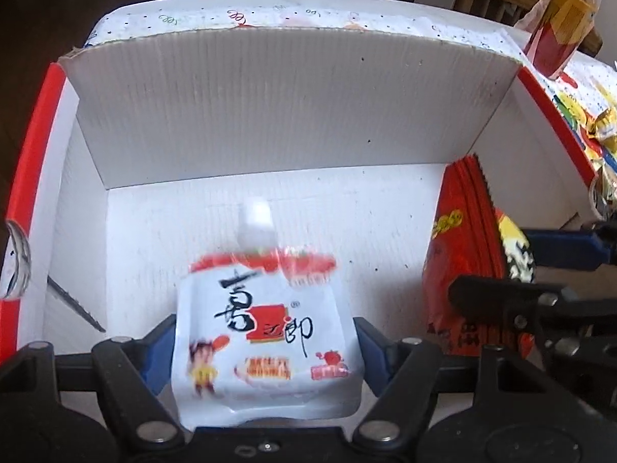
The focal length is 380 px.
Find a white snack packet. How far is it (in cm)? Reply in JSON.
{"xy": [267, 343], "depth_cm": 13.1}
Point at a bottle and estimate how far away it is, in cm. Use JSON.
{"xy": [566, 33], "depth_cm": 33.1}
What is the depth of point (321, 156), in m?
0.254
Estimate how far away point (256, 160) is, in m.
0.245
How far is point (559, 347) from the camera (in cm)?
8.0
